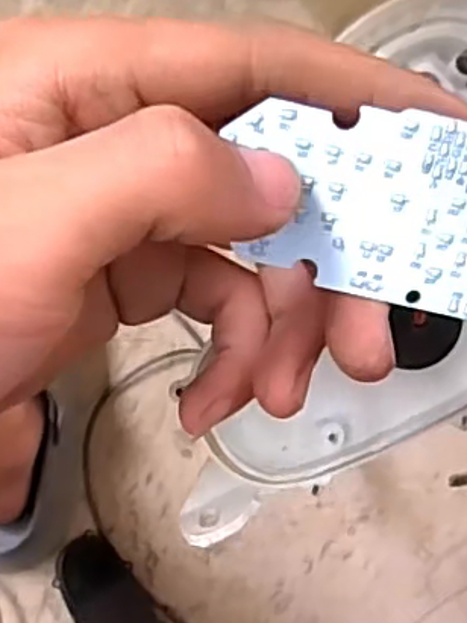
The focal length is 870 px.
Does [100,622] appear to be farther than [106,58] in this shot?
Yes

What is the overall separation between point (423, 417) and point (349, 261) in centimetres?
7.1

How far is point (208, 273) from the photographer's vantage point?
20.2 centimetres

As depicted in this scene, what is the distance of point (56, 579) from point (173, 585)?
0.297 feet

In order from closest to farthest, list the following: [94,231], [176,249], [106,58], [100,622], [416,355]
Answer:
[94,231] → [106,58] → [176,249] → [416,355] → [100,622]

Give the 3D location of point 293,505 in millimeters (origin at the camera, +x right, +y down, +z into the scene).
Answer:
(49, 160, 706)

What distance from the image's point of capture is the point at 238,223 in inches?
5.75

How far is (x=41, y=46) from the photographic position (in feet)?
0.508

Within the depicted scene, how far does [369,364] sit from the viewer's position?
0.172 m

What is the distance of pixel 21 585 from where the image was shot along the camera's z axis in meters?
0.660

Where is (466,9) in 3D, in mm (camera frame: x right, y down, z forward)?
(202, -261, 762)

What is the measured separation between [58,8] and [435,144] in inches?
25.53

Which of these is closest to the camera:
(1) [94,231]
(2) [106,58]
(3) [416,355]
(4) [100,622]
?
(1) [94,231]

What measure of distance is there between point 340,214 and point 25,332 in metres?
0.065

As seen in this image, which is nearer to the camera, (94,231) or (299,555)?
(94,231)

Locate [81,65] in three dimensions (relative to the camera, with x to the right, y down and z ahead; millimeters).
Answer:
(-27, -43, 155)

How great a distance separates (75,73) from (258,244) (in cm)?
4.6

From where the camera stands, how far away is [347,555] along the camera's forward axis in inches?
27.33

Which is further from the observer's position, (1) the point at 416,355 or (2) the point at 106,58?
(1) the point at 416,355

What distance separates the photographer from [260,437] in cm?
22.5

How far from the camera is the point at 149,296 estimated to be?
0.673 feet

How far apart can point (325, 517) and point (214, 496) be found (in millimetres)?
499

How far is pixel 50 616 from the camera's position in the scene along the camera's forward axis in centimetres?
66.3
